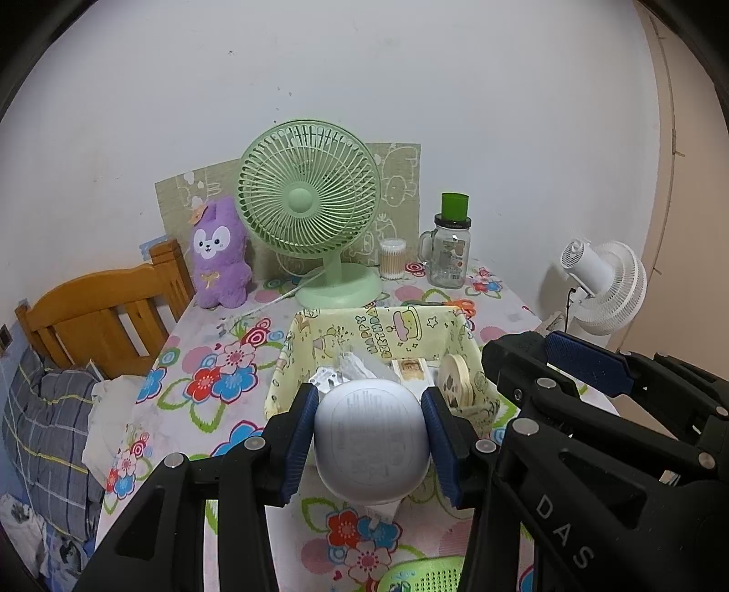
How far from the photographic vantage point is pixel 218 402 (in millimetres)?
333

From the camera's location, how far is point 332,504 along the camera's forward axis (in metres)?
0.229

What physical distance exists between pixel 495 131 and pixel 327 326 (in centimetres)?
59.3

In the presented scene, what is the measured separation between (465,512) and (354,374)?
0.631ft

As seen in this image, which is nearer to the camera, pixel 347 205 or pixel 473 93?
pixel 347 205

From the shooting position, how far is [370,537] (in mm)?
200

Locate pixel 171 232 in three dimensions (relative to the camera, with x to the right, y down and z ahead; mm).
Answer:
(-457, -200, 515)

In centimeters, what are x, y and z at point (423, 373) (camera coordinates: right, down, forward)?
(6.8, 6.7, 33.1)

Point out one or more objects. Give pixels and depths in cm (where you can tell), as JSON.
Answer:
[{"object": "purple plush", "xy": [221, 260], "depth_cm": 48.6}, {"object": "cotton-swab jar", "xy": [392, 258], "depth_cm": 57.0}, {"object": "rounded white case", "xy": [371, 441], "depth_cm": 9.6}, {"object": "yellow fabric basket", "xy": [377, 325], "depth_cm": 33.4}, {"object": "glass mug jar", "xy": [449, 256]}, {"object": "green fan", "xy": [310, 204], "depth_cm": 34.9}]

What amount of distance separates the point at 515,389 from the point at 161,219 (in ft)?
2.339

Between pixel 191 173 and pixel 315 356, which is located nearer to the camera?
pixel 315 356

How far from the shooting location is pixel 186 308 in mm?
580

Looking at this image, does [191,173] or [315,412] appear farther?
[191,173]

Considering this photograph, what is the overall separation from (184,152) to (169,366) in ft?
1.446

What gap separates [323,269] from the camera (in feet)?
1.715

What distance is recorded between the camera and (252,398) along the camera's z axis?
0.342 m

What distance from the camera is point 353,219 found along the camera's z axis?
0.382m

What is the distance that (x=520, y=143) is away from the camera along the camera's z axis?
20.47 inches
